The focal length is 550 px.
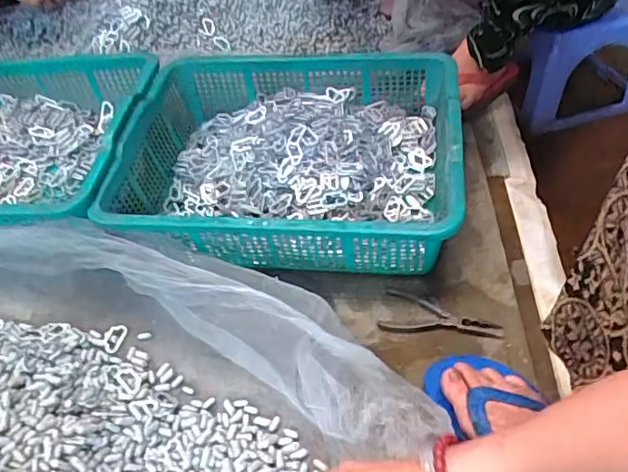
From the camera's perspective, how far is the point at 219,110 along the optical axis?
0.901 meters

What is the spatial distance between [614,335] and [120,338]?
556mm

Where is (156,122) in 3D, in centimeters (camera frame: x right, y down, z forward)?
(-23.6, -17.1, 81.9)

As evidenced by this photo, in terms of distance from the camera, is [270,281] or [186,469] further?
[270,281]

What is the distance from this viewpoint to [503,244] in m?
0.736

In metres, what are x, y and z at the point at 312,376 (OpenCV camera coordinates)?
(-0.001, 0.149, 0.580)

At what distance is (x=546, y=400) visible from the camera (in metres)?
0.571

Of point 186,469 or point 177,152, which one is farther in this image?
point 177,152

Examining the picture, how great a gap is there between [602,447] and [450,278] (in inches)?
14.54

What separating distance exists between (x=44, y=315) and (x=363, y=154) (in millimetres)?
495

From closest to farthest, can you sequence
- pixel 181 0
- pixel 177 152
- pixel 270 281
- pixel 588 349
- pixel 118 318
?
pixel 588 349, pixel 270 281, pixel 118 318, pixel 177 152, pixel 181 0

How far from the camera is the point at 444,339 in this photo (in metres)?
0.663

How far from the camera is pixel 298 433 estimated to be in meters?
0.602

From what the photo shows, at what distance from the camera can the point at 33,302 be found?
2.452 feet

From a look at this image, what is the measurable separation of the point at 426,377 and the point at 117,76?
0.660m

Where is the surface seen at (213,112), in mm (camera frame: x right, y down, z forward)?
(-166, -205, 904)

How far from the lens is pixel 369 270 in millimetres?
732

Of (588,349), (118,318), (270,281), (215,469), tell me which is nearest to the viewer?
(588,349)

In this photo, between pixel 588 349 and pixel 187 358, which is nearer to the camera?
pixel 588 349

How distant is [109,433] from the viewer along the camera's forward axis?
589 mm

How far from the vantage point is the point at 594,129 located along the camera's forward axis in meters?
1.073

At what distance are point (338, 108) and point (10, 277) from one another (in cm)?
52.7

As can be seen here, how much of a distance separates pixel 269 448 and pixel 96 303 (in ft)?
1.030
